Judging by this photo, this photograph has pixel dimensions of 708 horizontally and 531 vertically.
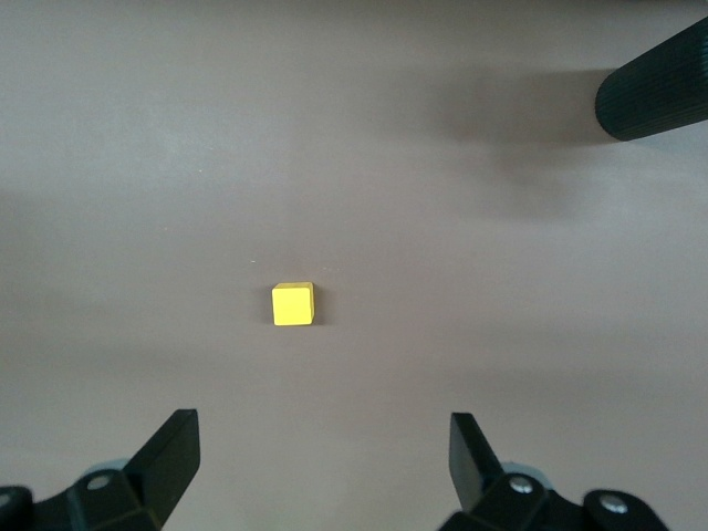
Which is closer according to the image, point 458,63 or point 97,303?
point 458,63

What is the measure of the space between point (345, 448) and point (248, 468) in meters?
0.15

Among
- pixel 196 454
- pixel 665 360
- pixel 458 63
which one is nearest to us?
pixel 196 454

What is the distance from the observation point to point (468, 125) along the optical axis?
1.890ft

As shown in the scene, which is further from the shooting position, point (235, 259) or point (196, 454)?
point (235, 259)

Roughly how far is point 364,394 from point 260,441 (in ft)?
0.57

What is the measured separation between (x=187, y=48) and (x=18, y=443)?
0.64 metres

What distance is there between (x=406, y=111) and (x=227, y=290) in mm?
353

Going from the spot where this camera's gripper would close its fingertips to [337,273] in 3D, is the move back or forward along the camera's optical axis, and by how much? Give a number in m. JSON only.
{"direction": "forward", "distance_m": 0.443}

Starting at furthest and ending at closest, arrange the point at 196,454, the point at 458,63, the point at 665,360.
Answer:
1. the point at 665,360
2. the point at 458,63
3. the point at 196,454

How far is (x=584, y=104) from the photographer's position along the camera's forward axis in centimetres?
56.8

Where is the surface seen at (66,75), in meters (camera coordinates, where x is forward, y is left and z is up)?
(0.582, 0.398, 0.263)

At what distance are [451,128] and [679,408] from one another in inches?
20.55

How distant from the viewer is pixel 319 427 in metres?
0.64

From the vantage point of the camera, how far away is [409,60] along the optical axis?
56.8cm

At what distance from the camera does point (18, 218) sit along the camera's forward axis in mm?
609

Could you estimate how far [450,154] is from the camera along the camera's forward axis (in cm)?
58.2

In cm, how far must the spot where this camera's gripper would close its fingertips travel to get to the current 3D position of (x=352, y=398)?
48.3

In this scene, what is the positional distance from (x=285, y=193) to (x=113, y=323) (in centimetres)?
32.0

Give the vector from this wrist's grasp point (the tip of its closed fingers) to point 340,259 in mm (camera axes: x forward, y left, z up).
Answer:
(440, 13, 71)

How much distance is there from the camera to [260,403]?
63.3cm

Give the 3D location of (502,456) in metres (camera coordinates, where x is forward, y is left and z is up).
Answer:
(0.633, -0.217, -0.281)

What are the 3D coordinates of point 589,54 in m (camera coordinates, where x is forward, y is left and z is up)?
(0.560, -0.307, 0.281)

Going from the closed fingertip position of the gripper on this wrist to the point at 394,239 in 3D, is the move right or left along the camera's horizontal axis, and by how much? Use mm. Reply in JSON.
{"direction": "right", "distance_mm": 63}

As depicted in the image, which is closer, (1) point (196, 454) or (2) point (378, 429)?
(1) point (196, 454)

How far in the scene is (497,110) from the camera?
572 millimetres

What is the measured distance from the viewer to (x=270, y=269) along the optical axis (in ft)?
2.00
